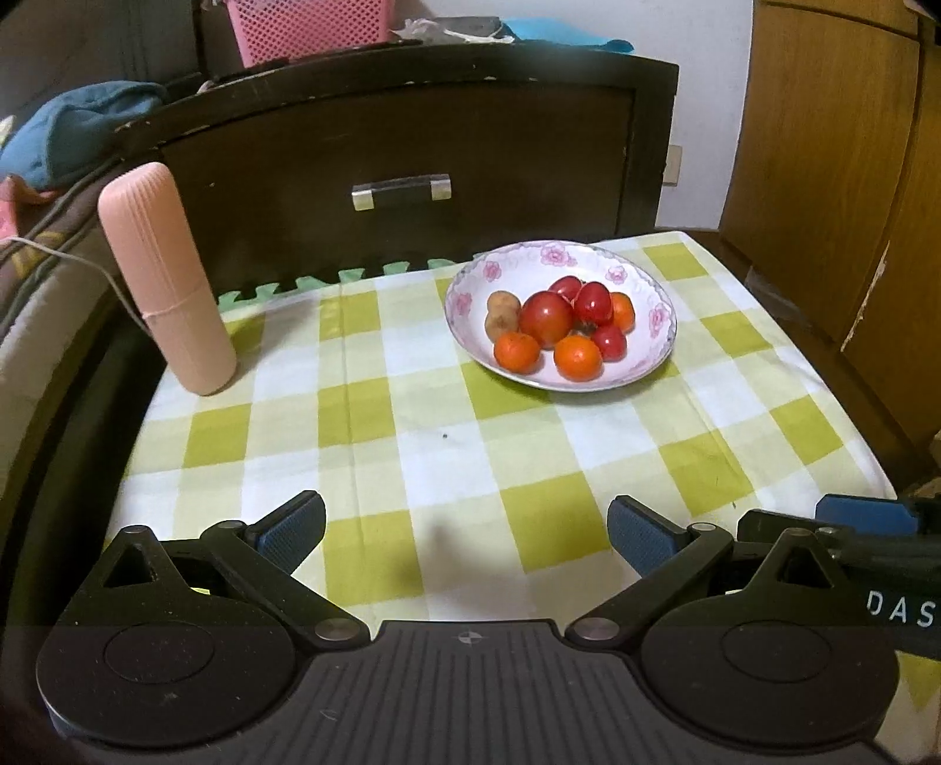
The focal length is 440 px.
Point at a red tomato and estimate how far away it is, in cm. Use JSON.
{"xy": [547, 319], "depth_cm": 31.5}
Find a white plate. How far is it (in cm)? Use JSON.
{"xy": [524, 269], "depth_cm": 39.2}
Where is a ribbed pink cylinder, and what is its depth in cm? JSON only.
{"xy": [145, 224], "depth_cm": 20.7}
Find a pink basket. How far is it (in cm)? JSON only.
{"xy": [286, 40], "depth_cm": 40.3}
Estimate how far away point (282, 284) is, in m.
0.427
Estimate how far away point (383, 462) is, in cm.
28.5
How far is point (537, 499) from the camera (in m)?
0.265
